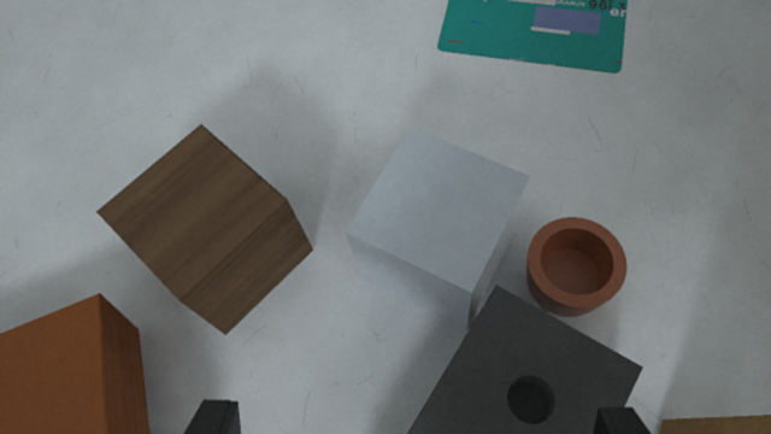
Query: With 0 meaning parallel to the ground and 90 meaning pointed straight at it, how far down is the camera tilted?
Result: approximately 64°
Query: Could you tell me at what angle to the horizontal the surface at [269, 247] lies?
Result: approximately 90°
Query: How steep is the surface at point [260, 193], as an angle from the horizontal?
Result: approximately 0°
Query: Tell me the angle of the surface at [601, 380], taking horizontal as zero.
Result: approximately 0°
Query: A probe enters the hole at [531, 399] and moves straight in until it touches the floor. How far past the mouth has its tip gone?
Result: approximately 0.01 meters
